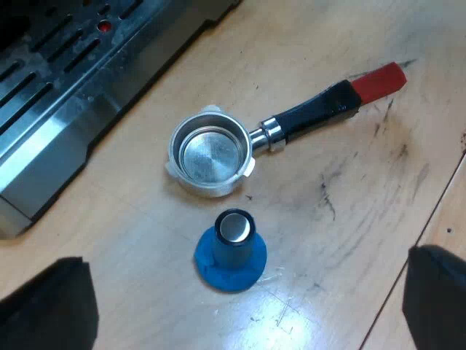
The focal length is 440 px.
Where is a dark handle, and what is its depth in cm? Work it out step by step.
Location: (337, 103)
Edges: (282, 130), (356, 93)
Size in pixels = √((356 - 282)² + (130 - 93)²) = 83 px
Physical size ≈ 6.9 cm
Depth = focal length × physical size / size in pixels = 440 × 6.9 / 83 = 36.6 cm
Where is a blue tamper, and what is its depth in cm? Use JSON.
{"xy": [230, 254], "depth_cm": 26.6}
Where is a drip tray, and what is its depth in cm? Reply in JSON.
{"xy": [80, 60], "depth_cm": 31.7}
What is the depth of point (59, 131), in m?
0.297
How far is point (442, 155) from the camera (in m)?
0.366
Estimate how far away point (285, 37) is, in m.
0.408
